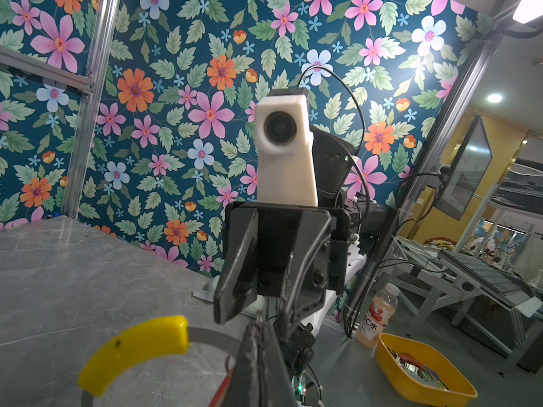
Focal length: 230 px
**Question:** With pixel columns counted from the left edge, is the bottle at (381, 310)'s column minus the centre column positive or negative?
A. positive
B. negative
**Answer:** A

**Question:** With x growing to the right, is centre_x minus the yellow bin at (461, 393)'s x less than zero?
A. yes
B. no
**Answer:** A

